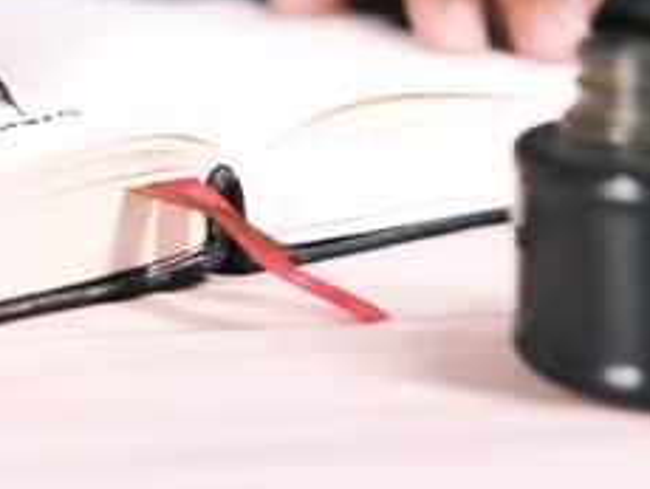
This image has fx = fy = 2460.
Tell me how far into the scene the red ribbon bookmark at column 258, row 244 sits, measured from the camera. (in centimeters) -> 43.4 centimeters.
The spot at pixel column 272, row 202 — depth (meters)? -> 0.451 meters.
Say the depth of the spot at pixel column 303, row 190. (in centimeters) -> 45.5 centimeters.
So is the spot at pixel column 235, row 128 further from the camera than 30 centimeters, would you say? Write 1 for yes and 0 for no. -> 1
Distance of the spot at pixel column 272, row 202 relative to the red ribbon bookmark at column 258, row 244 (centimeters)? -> 1.9 centimeters.
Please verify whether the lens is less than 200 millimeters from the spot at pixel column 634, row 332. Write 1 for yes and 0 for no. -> 0
